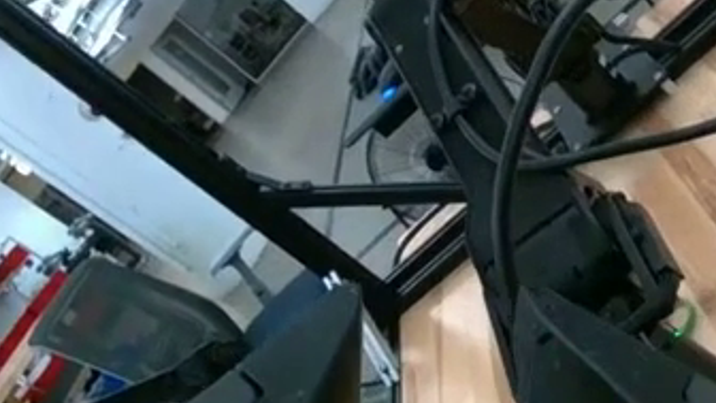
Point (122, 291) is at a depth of 209cm.
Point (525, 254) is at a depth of 31cm.
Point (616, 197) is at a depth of 30cm.
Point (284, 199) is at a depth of 80cm.
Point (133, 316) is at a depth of 202cm.
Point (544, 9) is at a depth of 62cm.
